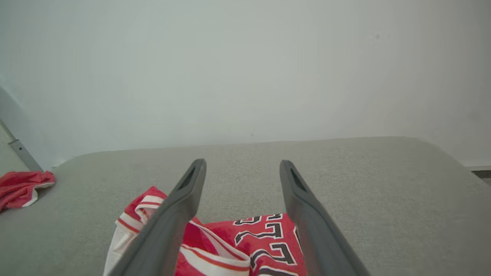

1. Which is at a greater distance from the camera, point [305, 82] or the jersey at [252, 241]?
point [305, 82]
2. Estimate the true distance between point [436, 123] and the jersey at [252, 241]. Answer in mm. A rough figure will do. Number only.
731
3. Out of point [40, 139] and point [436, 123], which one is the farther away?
point [40, 139]
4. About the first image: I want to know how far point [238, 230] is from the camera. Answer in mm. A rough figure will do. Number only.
219
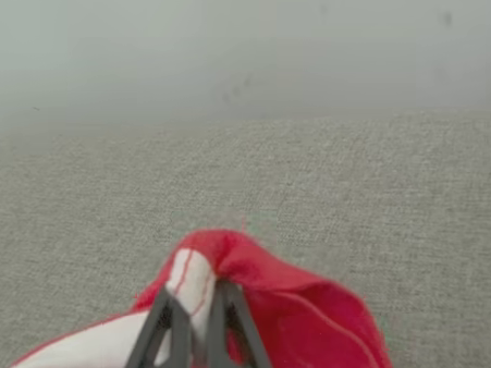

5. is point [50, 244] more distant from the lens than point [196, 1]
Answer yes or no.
No.
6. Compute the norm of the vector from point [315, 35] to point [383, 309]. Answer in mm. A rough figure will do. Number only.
322
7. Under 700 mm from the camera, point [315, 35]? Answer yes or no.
Yes.
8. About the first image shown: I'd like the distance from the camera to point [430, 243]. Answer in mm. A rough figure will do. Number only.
209
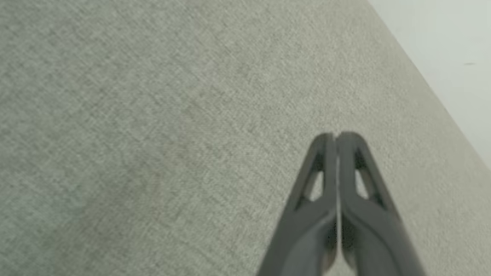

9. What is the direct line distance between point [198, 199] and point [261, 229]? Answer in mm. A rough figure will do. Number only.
30
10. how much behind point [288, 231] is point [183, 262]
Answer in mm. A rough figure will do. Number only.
77
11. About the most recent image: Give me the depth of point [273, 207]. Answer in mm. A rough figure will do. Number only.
182
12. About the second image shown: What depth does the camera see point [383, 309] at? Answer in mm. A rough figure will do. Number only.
157
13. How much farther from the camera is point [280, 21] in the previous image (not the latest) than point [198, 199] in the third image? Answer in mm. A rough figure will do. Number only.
280
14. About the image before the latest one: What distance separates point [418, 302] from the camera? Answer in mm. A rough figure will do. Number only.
156
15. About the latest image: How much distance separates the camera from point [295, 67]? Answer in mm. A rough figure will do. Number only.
225
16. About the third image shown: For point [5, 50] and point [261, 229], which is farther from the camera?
point [261, 229]
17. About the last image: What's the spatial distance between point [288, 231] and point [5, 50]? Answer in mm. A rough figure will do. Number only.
108
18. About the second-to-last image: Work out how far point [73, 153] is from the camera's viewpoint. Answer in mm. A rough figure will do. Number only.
279
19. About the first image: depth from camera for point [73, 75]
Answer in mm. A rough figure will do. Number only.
752
